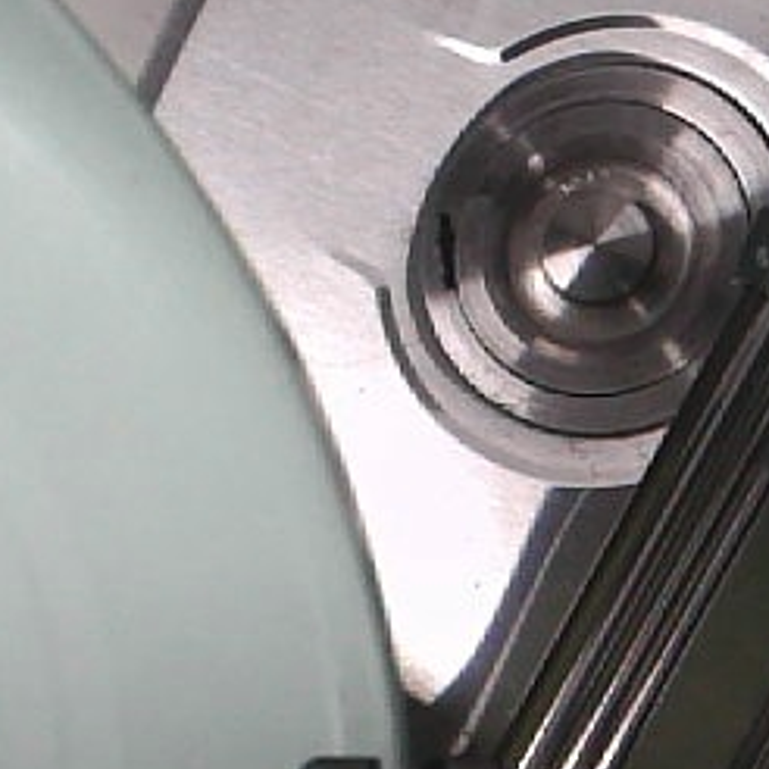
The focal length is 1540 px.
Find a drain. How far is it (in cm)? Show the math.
Position in the image: (567, 298)
Edge pixels: (488, 454), (664, 60)
Size in pixels = √((664 − 488)² + (454 − 60)²) = 432 px
Physical size ≈ 13.1 cm
Depth = focal length × physical size ÷ size in pixels = 1540 × 13.1 ÷ 432 = 46.7 cm
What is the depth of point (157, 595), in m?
0.139
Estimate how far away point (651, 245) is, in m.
0.471
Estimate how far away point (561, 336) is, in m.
0.479
